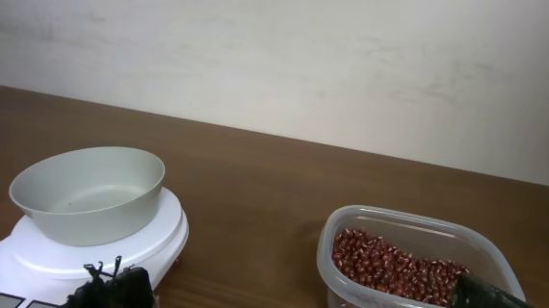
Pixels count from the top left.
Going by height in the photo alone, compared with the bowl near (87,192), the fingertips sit lower.
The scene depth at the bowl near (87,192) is 330 mm.
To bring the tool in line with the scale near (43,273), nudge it left.
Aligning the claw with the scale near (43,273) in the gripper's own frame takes 213 mm left and 108 mm down.
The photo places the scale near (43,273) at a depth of 251 mm.
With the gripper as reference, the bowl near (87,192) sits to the left.
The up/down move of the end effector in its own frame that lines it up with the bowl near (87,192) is 85 mm down.
